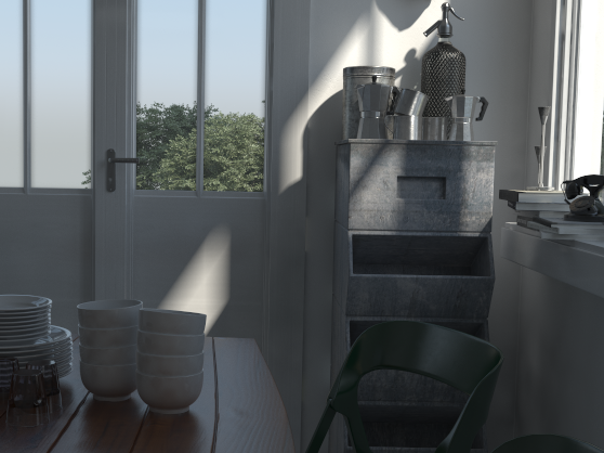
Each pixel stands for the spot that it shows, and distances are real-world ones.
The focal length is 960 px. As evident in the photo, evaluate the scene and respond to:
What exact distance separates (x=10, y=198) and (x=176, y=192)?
27.4 inches

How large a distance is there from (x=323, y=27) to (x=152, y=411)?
2.32 m

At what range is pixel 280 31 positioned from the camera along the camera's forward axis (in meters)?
3.90

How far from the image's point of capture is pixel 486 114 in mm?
3977

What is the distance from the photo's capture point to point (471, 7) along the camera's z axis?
3.95 metres

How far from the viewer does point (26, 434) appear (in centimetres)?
178

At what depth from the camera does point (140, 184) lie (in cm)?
400

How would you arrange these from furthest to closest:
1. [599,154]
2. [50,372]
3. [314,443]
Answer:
[50,372], [599,154], [314,443]

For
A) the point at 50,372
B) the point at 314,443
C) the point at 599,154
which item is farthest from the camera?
the point at 50,372

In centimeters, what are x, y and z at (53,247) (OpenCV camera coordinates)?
(-104, 9, 398)

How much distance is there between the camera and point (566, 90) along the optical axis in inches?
142

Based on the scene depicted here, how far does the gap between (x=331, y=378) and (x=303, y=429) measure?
30 centimetres

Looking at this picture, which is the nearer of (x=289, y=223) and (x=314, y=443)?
(x=314, y=443)

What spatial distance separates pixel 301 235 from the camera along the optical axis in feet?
13.0

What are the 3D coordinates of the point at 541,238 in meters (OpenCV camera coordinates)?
(0.78, 0.04, 3.18)

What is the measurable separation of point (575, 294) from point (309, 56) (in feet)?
4.64

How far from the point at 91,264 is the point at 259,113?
95 centimetres

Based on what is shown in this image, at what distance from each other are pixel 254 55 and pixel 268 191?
22.1 inches

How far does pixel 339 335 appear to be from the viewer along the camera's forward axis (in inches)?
141

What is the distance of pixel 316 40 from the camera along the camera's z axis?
155 inches

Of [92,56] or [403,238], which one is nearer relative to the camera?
[403,238]

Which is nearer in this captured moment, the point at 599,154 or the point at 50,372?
the point at 599,154

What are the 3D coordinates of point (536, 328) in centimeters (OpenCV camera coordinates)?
(92, 40, 380)
